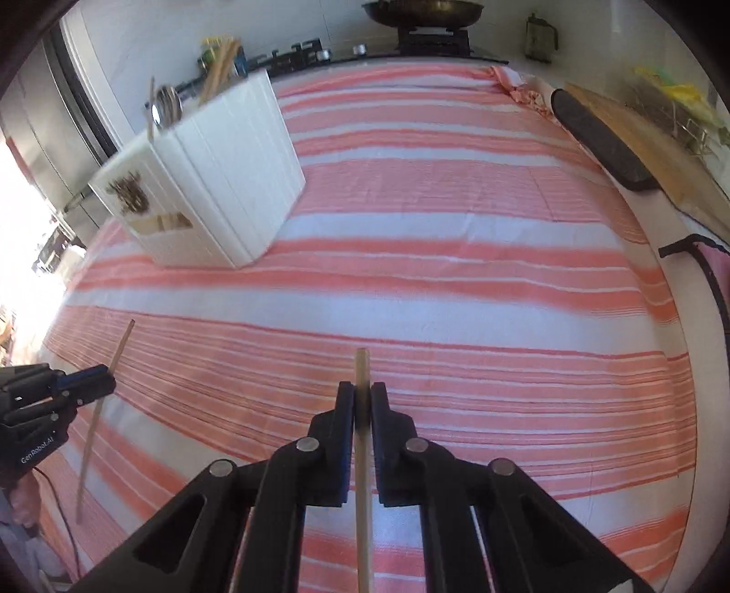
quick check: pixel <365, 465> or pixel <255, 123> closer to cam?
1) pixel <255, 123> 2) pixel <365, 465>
2
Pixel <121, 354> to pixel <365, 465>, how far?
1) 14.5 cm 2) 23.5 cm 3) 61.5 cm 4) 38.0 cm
2
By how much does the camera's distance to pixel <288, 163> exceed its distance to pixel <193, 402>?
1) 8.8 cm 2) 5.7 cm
2
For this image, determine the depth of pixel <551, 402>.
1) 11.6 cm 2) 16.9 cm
1
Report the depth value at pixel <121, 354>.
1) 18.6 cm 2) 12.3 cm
1
